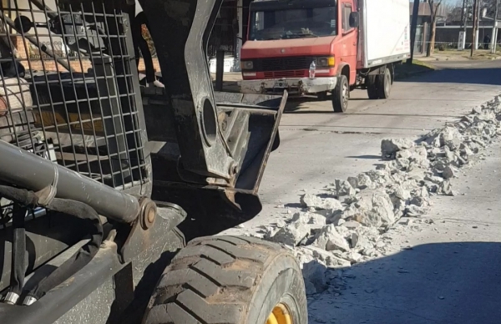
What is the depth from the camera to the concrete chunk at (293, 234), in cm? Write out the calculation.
Edges: (272, 239), (310, 228)
Actual size across the view ≈ 34.4 cm
Apparent size = √((310 − 272)² + (239 − 228)²) = 40 px
Focal length ≈ 610 px
Distance from the camera = focal length × actual size ÷ apparent size = 610 × 34.4 ÷ 40 = 524.6 cm
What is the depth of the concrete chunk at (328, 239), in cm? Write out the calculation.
Edges: (312, 243), (349, 243)
Actual size across the view ≈ 30.7 cm
Apparent size = 349 − 312 = 37 px
Distance from the camera = focal length × actual size ÷ apparent size = 610 × 30.7 ÷ 37 = 506.1 cm
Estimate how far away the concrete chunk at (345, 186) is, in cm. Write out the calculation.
Edges: (335, 190), (355, 190)
Actual size across the view ≈ 23.4 cm
Apparent size = 355 − 335 = 20 px
Distance from the camera = focal length × actual size ÷ apparent size = 610 × 23.4 ÷ 20 = 713.7 cm
